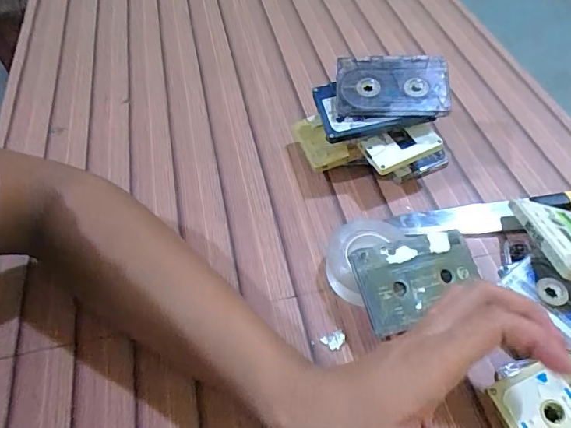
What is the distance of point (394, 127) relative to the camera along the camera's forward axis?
15.90 inches

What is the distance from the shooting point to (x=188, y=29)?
2.012 ft

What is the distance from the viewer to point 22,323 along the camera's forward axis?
348mm

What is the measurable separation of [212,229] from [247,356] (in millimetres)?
152

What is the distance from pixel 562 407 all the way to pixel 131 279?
286mm

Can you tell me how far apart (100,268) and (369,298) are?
0.19 meters

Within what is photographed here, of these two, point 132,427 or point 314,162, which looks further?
point 314,162

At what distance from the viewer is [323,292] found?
36.1 centimetres

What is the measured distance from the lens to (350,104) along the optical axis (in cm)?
40.1

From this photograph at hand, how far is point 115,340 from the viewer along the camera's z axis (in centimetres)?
33.0

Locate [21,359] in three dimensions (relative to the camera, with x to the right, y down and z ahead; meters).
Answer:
(-0.196, 0.108, 0.333)

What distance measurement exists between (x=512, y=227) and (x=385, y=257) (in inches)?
5.41

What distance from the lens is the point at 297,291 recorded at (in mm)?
361

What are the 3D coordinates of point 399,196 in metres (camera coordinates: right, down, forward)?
(0.106, -0.016, 0.416)

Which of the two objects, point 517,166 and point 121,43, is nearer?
point 517,166

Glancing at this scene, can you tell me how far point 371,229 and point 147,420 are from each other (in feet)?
0.73

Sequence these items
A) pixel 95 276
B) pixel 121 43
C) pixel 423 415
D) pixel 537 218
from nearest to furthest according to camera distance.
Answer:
pixel 423 415
pixel 95 276
pixel 537 218
pixel 121 43

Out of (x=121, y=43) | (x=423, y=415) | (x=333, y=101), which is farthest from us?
(x=121, y=43)

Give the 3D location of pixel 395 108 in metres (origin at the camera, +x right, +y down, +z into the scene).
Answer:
(0.097, -0.093, 0.397)

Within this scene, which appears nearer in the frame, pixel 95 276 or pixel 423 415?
pixel 423 415

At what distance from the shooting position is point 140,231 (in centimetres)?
32.8

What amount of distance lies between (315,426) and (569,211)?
291 millimetres

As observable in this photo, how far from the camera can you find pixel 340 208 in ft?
1.36
